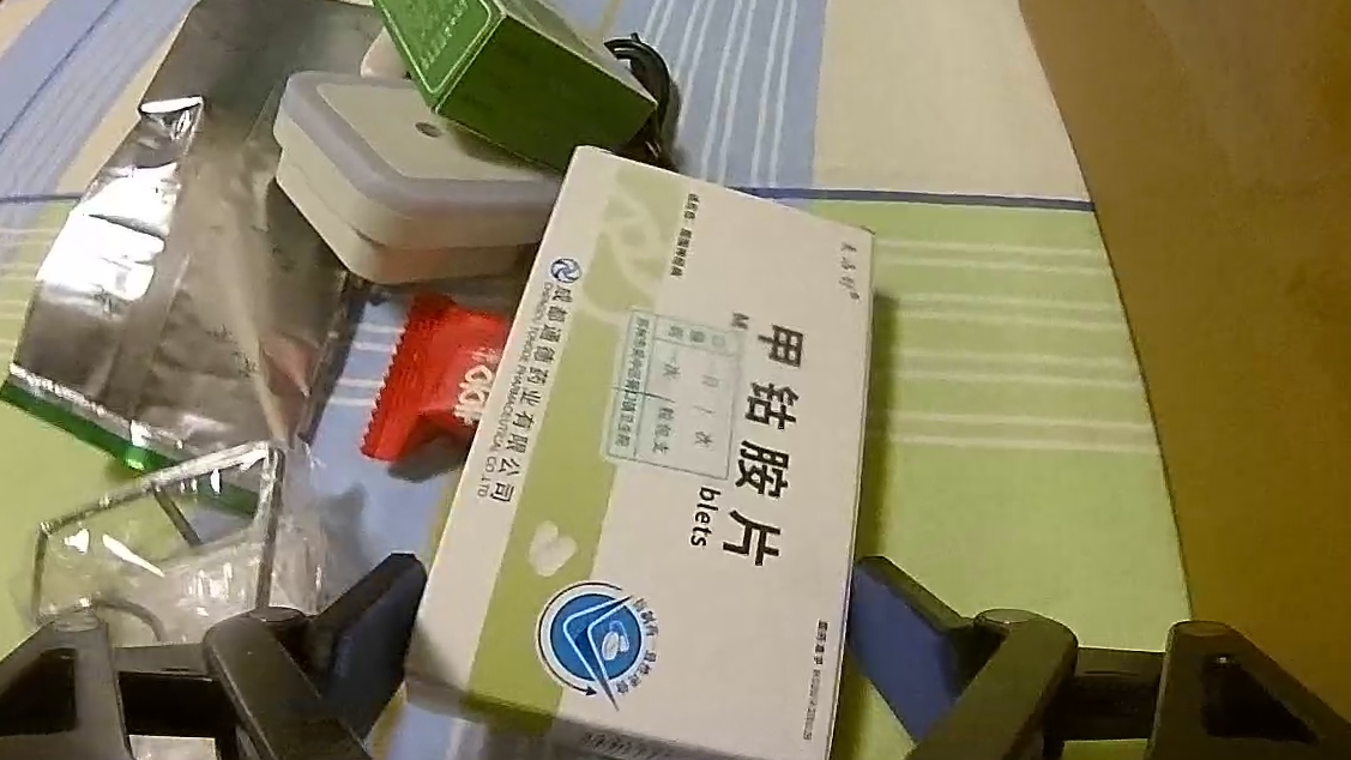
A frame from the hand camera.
(1) Which way should I slide the picture under the crop box to centre the small red packet @ 444,365, left or right?
A) right
B) left
Solution: A)
(2) Turn this picture through a full turn: is the small red packet @ 444,365 then on the left or right of it?
A) left
B) right
Solution: A)
